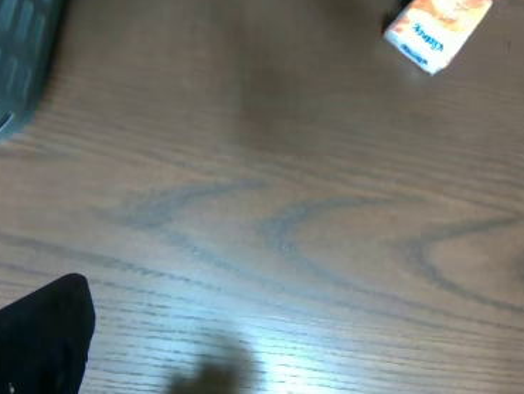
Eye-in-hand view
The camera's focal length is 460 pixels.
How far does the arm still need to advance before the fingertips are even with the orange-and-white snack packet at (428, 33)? 11.2 in or so.
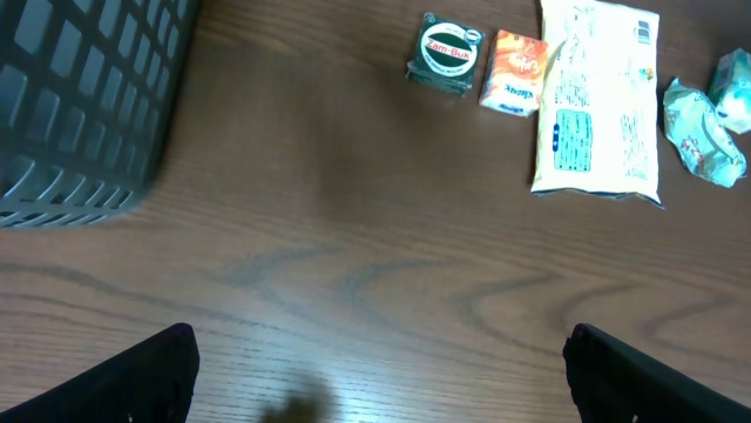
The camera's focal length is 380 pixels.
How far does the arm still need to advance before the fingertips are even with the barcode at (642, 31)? 13.7 in or so.
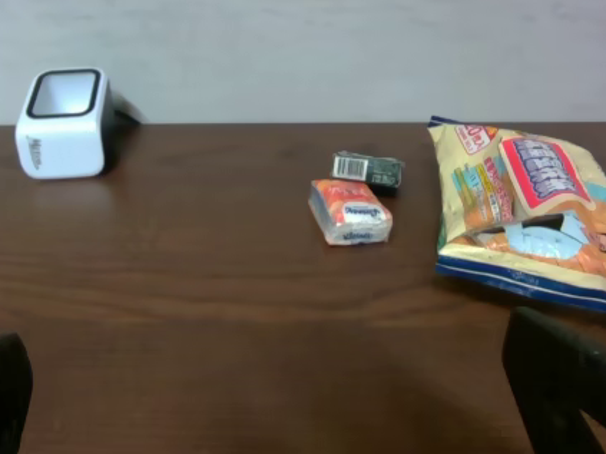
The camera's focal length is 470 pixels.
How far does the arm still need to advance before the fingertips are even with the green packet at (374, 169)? 13.4 in or so.
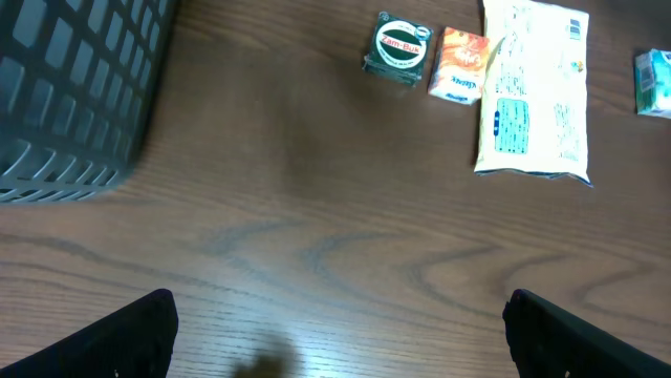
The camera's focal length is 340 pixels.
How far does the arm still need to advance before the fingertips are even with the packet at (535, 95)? 11.8 in or so.
